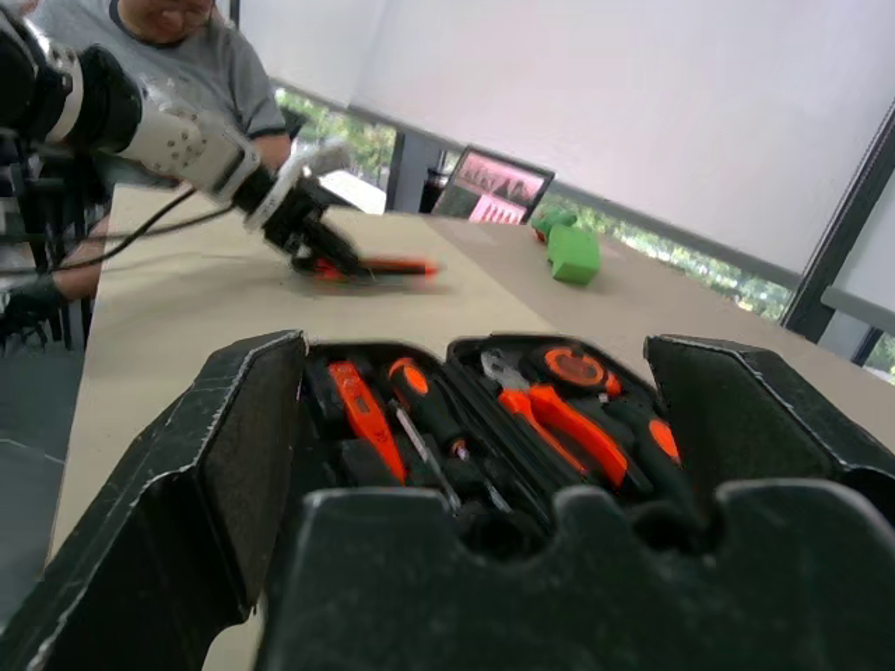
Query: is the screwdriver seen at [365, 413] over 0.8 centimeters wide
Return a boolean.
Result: true
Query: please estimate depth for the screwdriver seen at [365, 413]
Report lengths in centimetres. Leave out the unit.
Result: 30.6
